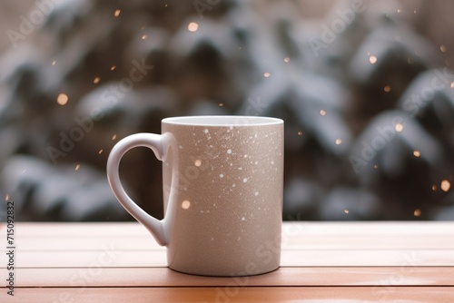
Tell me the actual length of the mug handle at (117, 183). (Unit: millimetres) Estimated 74 mm.
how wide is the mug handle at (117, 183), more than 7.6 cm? no
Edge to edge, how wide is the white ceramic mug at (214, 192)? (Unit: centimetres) Something like 9.7 cm.
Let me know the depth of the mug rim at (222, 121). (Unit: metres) The mug rim at (222, 121) sits about 0.637 m away.
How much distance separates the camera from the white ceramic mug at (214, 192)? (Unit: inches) It's about 22.2 in away.
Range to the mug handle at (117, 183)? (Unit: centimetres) It's 57.9 cm away.
